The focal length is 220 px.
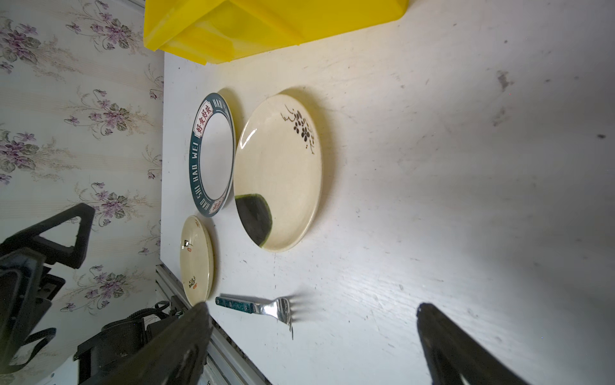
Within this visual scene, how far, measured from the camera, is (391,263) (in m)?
0.152

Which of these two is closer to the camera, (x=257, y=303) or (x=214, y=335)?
(x=257, y=303)

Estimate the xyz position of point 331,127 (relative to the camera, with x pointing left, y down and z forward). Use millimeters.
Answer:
(-17, -53, 192)

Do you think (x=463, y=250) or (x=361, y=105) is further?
(x=361, y=105)

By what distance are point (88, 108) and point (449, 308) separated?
84.6 cm

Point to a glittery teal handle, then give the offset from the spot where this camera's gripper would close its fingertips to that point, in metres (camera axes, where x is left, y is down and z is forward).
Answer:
[238,305], offset (0.096, 0.091, 0.191)

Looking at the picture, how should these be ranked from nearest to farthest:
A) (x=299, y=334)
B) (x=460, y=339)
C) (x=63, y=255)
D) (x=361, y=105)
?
1. (x=460, y=339)
2. (x=361, y=105)
3. (x=299, y=334)
4. (x=63, y=255)

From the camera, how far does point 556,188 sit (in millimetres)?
100

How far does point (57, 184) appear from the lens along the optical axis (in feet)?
1.747

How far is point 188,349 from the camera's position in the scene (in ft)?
0.259

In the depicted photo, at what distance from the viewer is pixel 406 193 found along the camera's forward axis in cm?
14.6

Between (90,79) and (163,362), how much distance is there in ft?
2.640

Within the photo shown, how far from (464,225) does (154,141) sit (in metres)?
0.810

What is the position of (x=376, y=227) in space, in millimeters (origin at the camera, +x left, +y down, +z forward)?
(-48, 25, 160)

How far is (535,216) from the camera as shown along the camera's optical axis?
10.4 cm

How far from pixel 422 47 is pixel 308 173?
0.123 meters

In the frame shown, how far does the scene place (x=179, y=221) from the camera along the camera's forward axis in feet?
1.663

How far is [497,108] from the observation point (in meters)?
0.114
